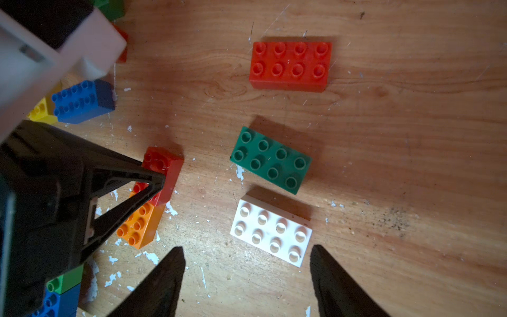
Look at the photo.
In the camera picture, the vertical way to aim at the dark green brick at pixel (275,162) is up.
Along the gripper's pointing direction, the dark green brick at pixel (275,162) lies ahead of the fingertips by 2.7 inches.
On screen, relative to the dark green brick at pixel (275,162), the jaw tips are lower.
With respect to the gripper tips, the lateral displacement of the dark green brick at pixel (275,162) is 0.8 inches to the right.
